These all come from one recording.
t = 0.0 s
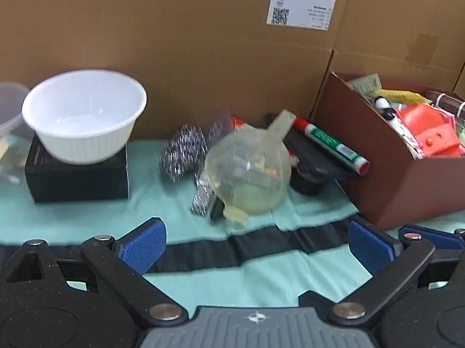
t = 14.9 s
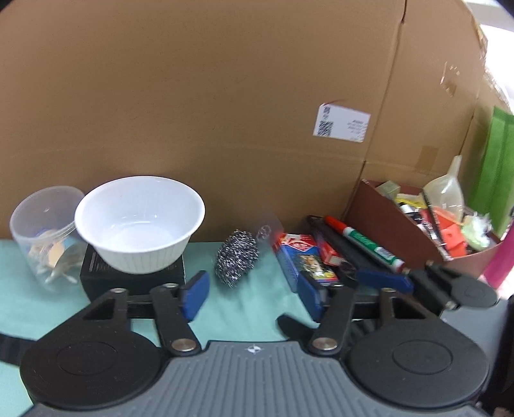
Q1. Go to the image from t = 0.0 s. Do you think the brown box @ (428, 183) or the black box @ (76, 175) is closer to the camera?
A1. the black box

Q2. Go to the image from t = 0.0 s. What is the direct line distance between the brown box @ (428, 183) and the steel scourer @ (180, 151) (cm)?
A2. 25.6 centimeters

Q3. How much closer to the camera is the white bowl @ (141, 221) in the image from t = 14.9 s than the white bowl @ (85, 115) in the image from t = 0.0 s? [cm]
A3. 5.3 centimeters

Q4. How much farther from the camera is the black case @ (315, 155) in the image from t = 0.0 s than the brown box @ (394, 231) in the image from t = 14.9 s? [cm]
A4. 7.5 centimeters

